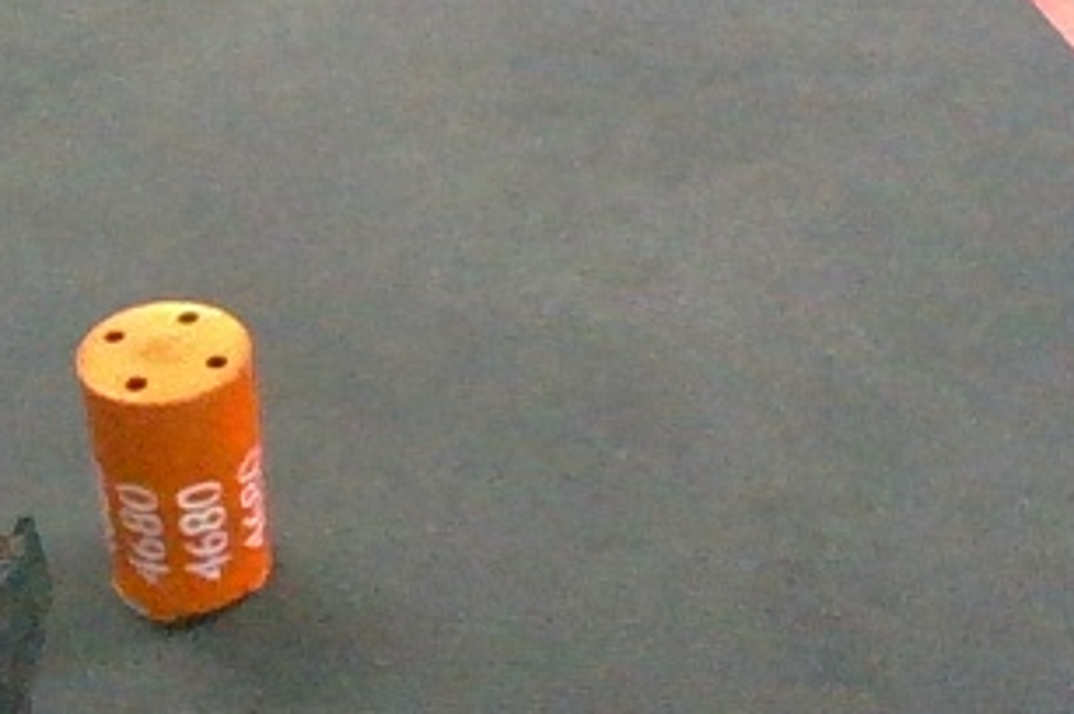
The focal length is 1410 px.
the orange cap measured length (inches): 3.5
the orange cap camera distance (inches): 14.2
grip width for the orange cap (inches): 1.7
